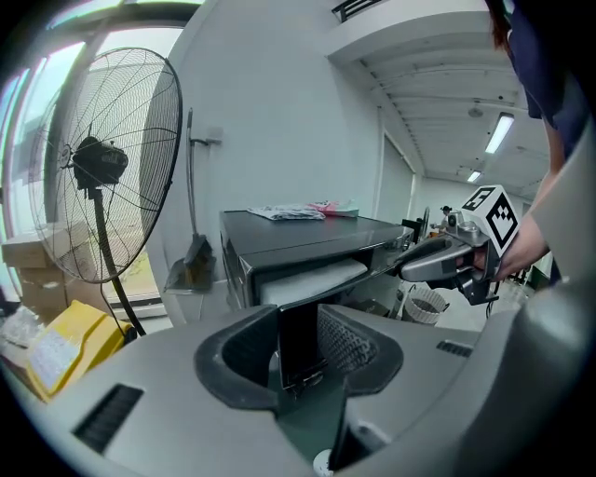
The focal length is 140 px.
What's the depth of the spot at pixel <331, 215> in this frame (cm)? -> It's 55.7 centimetres away.
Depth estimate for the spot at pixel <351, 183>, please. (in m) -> Its depth is about 1.452 metres.
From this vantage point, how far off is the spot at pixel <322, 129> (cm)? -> Roughly 102.8 centimetres.
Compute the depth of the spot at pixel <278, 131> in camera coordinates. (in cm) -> About 81.3 centimetres.
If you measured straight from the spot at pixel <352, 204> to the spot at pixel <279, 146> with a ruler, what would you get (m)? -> It's about 0.647 metres.
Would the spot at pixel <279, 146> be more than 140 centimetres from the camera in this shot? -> no
